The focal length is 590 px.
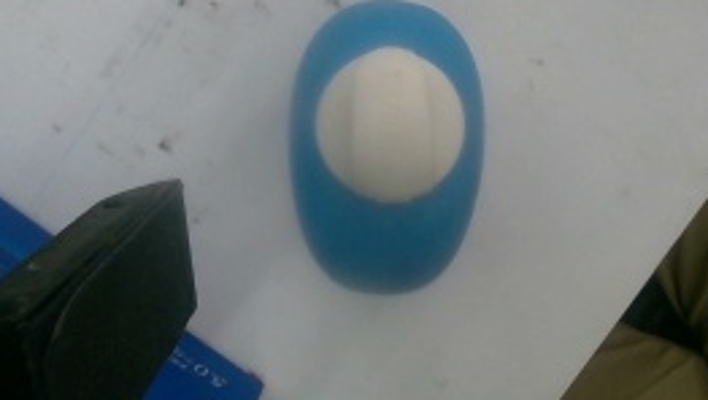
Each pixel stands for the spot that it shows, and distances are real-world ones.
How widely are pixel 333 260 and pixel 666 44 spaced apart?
0.25 meters

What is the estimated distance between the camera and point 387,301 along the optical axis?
324 mm

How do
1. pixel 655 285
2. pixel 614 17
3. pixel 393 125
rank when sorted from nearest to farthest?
pixel 393 125, pixel 614 17, pixel 655 285

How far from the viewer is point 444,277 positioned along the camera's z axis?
321 millimetres

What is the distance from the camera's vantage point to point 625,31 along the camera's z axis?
304mm

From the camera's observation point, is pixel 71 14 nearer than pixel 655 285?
Yes

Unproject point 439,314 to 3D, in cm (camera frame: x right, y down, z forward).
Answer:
(4.7, 6.3, 32.4)

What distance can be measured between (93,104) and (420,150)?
24.9 cm

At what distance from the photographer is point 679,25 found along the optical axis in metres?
0.30

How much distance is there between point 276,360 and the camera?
32.9 cm

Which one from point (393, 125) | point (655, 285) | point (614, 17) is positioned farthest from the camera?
point (655, 285)

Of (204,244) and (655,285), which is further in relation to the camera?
(655,285)

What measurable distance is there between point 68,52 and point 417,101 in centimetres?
26.1

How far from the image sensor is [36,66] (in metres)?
0.32

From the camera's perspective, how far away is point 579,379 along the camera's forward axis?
1.554ft

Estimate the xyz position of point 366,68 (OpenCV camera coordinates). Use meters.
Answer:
(0.003, -0.027, 0.119)

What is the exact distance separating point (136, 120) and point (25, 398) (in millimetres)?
272

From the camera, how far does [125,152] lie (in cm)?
31.9

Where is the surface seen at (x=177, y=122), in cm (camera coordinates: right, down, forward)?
(-9.4, -4.1, 31.7)

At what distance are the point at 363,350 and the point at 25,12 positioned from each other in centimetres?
25.4

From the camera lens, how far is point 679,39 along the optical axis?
0.30 meters
